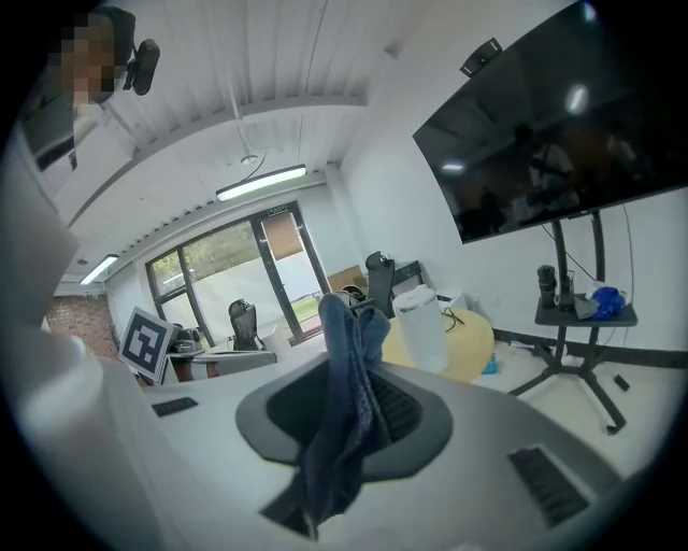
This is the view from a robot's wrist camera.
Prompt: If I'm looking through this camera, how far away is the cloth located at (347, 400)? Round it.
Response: 8 centimeters.

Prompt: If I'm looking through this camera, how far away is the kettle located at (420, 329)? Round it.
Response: 41 centimeters.

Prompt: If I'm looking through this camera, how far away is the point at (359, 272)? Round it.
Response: 289 centimeters.

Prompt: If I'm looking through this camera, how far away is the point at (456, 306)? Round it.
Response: 118 centimeters.

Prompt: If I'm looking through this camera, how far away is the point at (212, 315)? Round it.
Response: 252 centimeters.

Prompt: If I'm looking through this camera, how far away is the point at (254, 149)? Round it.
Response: 160 centimeters.

